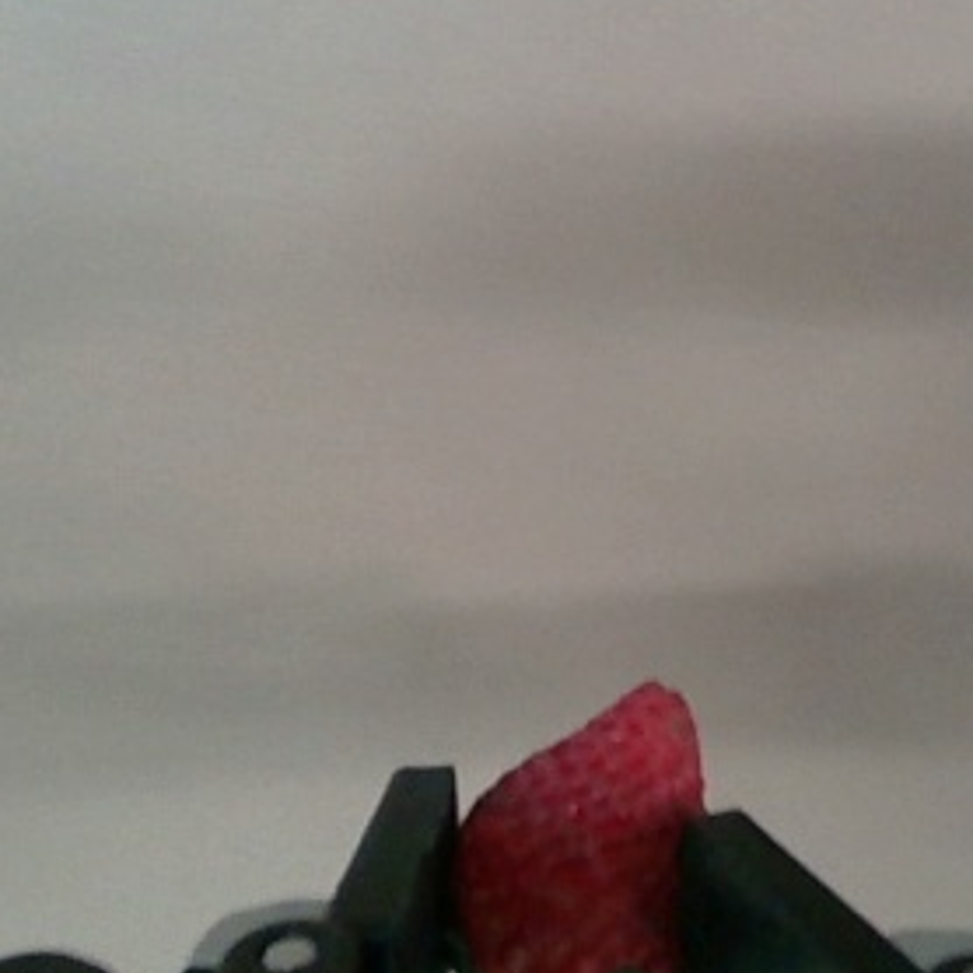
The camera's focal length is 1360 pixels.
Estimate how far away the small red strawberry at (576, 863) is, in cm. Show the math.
Physical size ≈ 2.4 cm
Edges: (456, 848), (678, 877)
Apparent size = √((678 - 456)² + (877 - 848)²) = 224 px
Distance from the camera = focal length × physical size / apparent size = 1360 × 2.4 / 224 = 14.6 cm
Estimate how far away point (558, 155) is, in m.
0.216
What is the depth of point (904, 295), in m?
0.224
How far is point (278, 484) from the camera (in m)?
0.231
